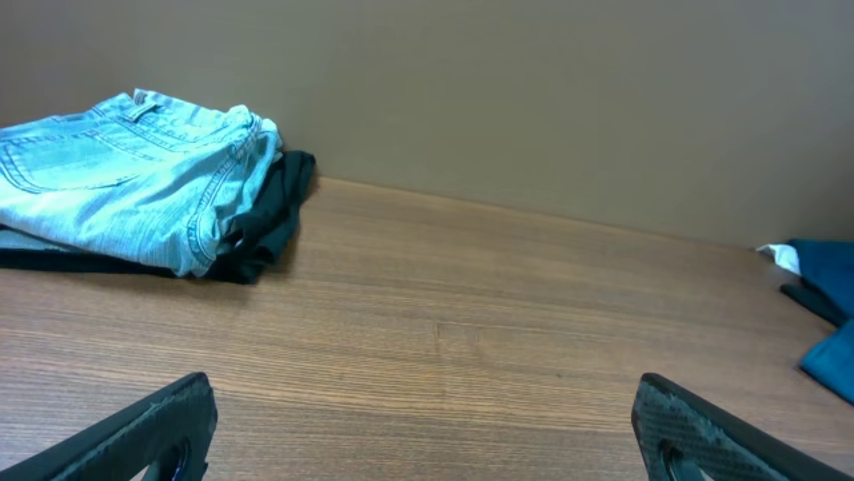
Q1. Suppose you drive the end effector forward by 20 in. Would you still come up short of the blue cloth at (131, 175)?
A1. No

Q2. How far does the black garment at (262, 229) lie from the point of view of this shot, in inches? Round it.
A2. Around 16 in

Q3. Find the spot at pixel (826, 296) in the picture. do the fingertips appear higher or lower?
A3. Lower

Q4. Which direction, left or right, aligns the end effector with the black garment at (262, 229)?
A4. Left

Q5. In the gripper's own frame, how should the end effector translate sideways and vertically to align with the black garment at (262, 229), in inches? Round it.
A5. 6 in left, then 4 in down

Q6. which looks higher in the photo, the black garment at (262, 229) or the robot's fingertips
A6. The black garment at (262, 229)

